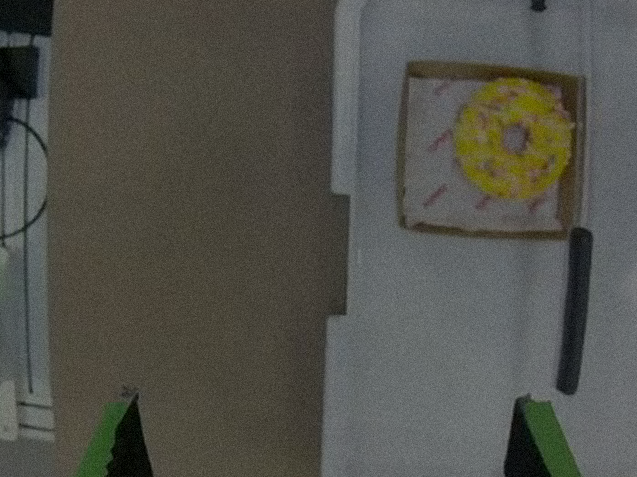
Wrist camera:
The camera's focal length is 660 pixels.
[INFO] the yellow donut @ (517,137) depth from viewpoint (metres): 0.49
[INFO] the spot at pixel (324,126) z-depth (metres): 0.53
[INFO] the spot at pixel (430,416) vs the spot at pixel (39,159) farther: spot at pixel (39,159)
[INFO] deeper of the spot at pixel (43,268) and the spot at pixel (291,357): spot at pixel (43,268)
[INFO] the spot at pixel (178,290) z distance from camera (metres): 0.56
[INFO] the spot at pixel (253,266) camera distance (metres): 0.55
